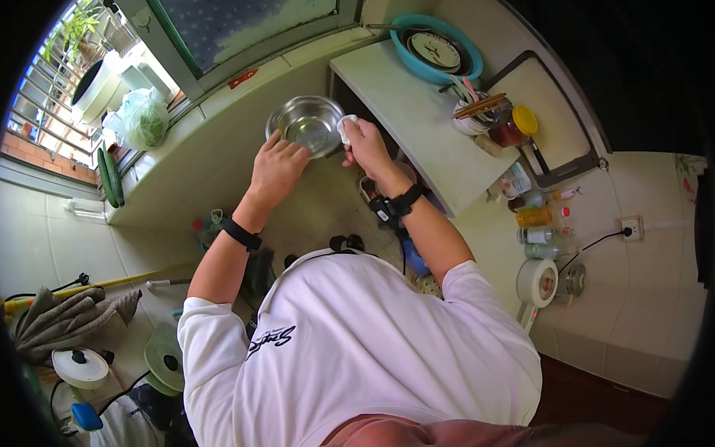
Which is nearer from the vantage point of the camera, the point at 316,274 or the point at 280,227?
the point at 316,274

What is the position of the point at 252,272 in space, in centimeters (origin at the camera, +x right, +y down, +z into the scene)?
(-57.9, 27.0, 119.8)

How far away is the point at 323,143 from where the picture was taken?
46.8 cm

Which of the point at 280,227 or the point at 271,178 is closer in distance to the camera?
the point at 271,178

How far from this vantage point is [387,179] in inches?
15.87

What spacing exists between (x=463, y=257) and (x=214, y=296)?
42.1 cm

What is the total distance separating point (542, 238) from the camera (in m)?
0.674

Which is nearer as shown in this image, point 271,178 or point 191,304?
point 191,304

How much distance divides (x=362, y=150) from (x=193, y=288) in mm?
370

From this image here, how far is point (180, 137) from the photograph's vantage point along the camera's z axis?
0.510 metres

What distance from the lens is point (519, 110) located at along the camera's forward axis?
0.509 m

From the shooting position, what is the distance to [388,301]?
0.307m

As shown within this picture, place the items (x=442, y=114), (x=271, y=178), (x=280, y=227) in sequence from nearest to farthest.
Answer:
1. (x=271, y=178)
2. (x=442, y=114)
3. (x=280, y=227)

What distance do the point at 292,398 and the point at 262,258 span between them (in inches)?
46.42

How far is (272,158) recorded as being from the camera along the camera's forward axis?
366 mm

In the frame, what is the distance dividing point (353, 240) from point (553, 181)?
109.0cm

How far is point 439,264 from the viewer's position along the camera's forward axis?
1.318 feet

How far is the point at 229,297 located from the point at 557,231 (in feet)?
3.366

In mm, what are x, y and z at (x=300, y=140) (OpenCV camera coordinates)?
(-121, -178, 473)

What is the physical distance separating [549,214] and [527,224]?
13.8cm

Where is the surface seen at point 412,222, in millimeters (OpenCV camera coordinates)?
(97, -2, 410)

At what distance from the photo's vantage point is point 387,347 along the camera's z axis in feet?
0.787

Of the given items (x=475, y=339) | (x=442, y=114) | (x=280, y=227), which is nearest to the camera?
(x=475, y=339)
